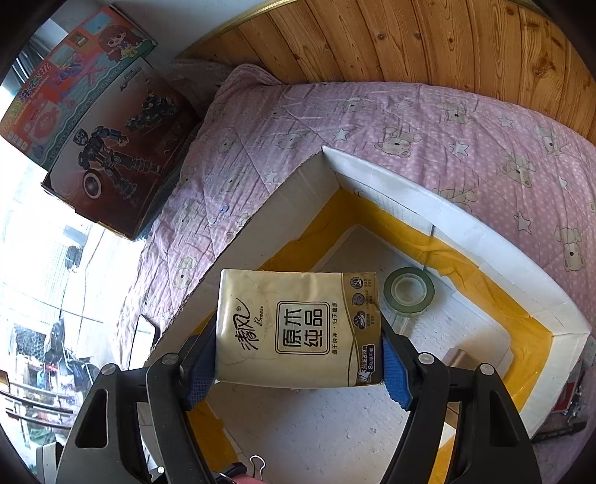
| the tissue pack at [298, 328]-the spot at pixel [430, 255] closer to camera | The tissue pack at [298, 328] |
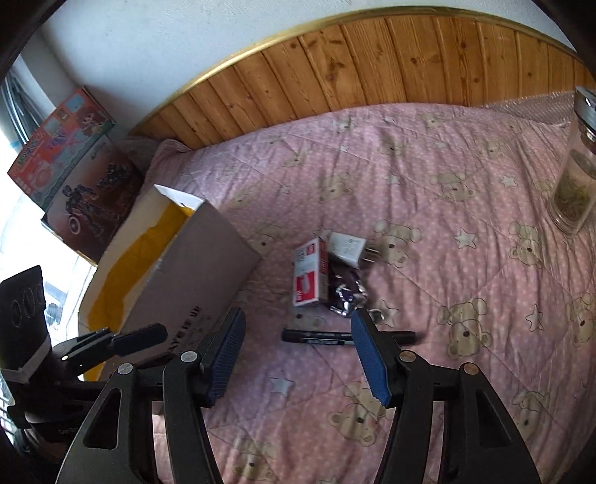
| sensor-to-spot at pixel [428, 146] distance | 29.5 centimetres |
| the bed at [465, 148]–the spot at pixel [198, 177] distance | 61.4 centimetres |
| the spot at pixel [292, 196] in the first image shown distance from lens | 16.0 centimetres |
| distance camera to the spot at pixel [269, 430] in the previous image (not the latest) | 19.9 centimetres |
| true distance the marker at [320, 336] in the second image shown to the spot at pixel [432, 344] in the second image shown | 11.0 centimetres |
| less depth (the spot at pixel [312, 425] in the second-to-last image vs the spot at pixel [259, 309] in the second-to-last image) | The spot at pixel [259, 309] in the second-to-last image |
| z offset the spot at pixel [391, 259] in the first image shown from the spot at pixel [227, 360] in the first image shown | 12.7 centimetres |
